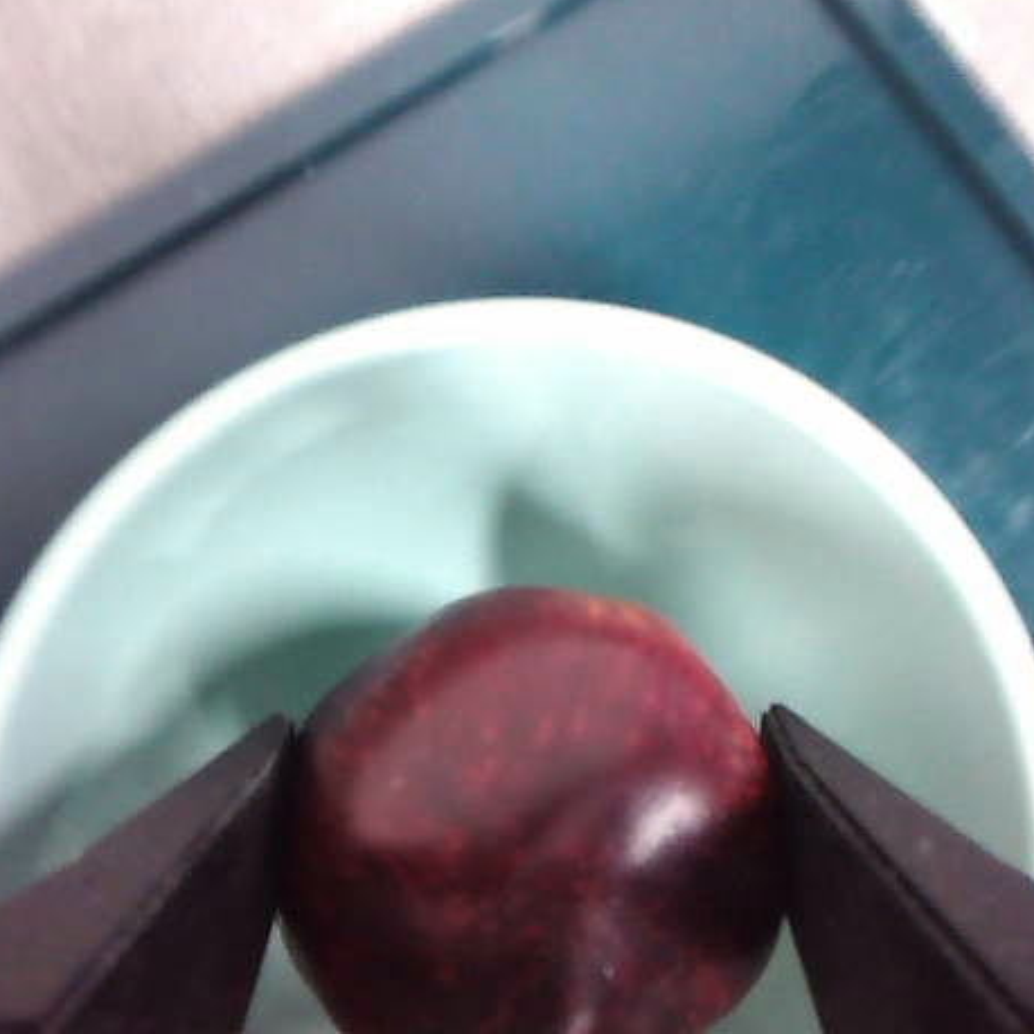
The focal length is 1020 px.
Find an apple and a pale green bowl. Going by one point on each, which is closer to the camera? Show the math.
Apple: pixel (532, 803), depth ~ 9.9 cm
Pale green bowl: pixel (413, 460), depth ~ 14.4 cm
Compare the depths: 9.9 < 14.4
Answer: apple
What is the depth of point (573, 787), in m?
0.100
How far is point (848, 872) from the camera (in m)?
0.093
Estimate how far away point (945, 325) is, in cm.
19.0
